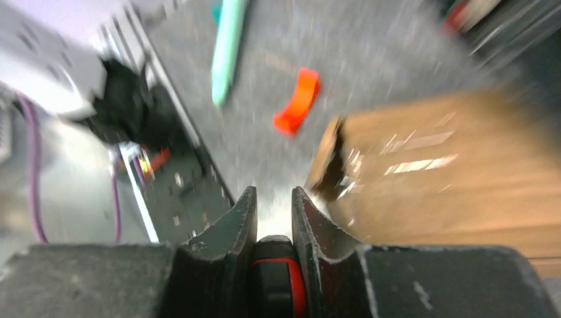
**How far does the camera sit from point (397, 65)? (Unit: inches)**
That's 13.6 in.

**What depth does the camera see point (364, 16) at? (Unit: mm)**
About 379 mm.

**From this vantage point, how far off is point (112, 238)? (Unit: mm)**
I'd estimate 417 mm.

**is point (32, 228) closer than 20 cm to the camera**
No

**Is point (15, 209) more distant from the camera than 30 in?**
No

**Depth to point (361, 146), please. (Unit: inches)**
5.6 in, roughly.

